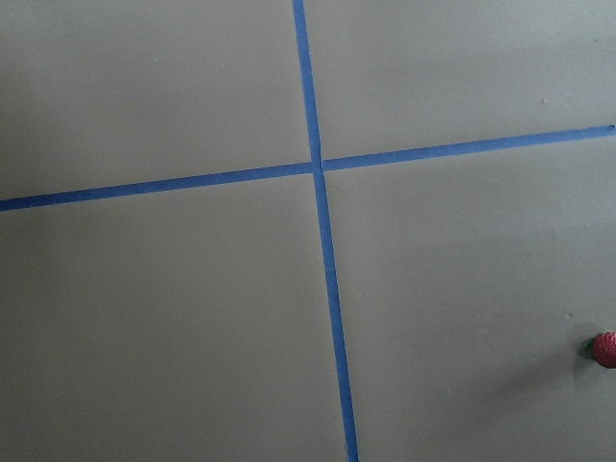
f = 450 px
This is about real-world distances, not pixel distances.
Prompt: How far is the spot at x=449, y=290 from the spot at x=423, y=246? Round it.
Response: 4 cm

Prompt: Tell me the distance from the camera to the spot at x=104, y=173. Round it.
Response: 40 cm

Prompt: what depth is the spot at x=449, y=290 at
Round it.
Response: 40 cm

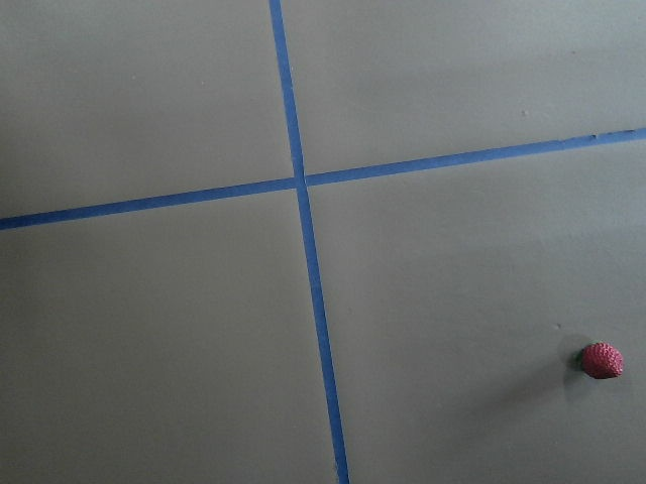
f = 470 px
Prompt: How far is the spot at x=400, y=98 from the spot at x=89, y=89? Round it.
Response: 27 cm

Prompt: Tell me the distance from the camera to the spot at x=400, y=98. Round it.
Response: 41 cm

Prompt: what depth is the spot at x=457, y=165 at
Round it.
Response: 41 cm

